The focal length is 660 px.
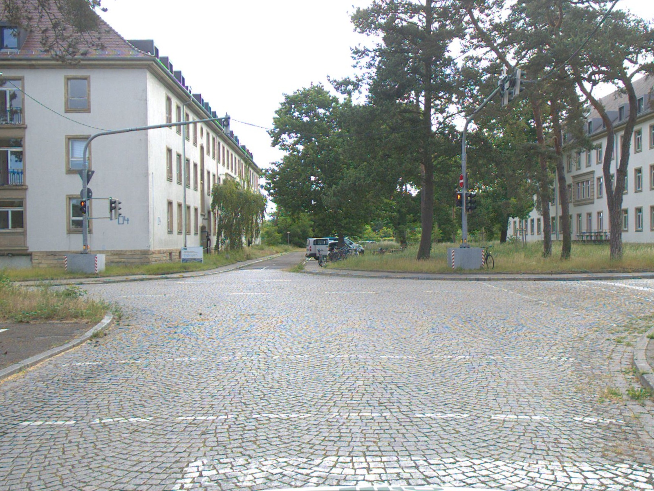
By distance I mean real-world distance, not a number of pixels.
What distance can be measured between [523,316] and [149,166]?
3201cm

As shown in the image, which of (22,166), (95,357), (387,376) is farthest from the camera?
(22,166)

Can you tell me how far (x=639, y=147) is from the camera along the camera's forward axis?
199 ft

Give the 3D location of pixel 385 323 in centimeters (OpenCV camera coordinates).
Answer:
(108, 136, 1214)

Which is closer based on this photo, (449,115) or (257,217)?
(449,115)

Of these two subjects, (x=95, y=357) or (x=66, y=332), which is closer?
(x=95, y=357)

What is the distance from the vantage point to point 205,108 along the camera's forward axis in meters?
65.2

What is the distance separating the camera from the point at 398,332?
1097cm

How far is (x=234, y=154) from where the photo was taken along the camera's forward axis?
255 ft

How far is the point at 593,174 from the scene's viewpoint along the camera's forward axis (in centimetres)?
7080

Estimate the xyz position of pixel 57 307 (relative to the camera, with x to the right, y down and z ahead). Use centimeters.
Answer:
(-508, 110, 1266)

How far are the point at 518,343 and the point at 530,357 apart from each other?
114cm

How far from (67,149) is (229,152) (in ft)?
112

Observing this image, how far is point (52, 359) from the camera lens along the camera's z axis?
9.45 meters

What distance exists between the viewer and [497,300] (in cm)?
1674

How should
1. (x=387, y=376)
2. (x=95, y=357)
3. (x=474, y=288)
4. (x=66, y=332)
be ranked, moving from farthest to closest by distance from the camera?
(x=474, y=288)
(x=66, y=332)
(x=95, y=357)
(x=387, y=376)

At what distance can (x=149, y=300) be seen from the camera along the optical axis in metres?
17.9

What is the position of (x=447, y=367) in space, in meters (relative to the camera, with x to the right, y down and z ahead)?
(1.47, 1.41, 7.99)

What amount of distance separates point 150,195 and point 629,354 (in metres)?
35.6

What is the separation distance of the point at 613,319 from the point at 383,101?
75.9ft

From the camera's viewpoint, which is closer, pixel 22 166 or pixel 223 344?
pixel 223 344

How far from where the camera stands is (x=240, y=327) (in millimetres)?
11862

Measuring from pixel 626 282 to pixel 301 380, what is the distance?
17720mm
